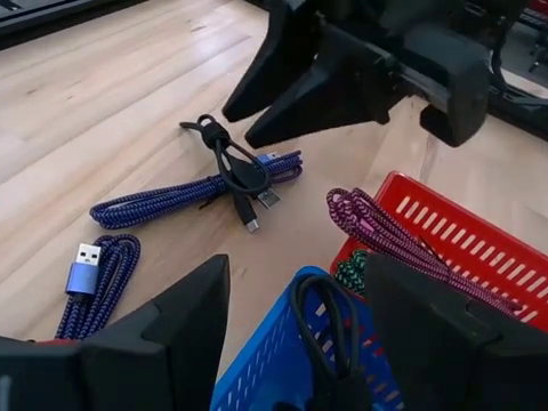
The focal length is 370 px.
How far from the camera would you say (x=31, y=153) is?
263 mm

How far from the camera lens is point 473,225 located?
24.3 centimetres

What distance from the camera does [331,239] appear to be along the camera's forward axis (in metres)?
0.280

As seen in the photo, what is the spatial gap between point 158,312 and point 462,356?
0.055 m

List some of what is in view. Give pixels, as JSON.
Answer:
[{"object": "magenta cable", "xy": [389, 233]}]

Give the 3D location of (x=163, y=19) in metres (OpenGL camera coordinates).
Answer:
(-0.133, 0.224, -0.444)

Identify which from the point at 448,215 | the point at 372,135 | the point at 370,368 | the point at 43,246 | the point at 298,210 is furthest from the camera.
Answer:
the point at 372,135

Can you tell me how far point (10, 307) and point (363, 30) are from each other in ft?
0.766

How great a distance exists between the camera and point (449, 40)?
153 millimetres

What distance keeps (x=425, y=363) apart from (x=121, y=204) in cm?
20.8

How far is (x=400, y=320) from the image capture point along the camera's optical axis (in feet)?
0.277

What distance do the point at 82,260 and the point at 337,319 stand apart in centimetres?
14.0

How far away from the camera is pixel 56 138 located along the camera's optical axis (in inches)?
10.96

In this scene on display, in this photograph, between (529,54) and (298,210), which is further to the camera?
(529,54)

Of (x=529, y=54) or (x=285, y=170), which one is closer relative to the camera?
(x=285, y=170)

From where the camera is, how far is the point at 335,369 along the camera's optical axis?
0.163 metres

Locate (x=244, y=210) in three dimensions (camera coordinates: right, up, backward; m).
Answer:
(-0.021, -0.004, -0.264)

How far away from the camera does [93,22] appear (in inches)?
15.82
